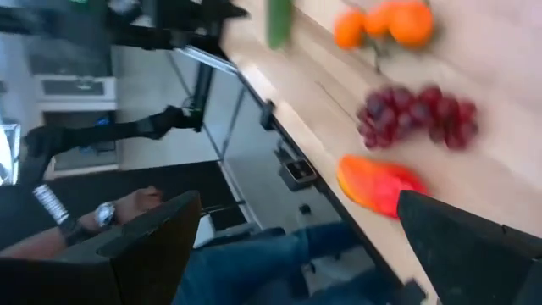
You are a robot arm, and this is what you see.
Q: Compute the x-y correction (end-effector frame, no approach) needed to point the gripper at the orange fruit at column 349, row 24. Give it in millimetres.
A: Right 78 mm / up 86 mm.
Q: Tell me how much farther the gripper must advance to line up with the orange fruit at column 349, row 24. Give it in millimetres.
A: 253 mm.
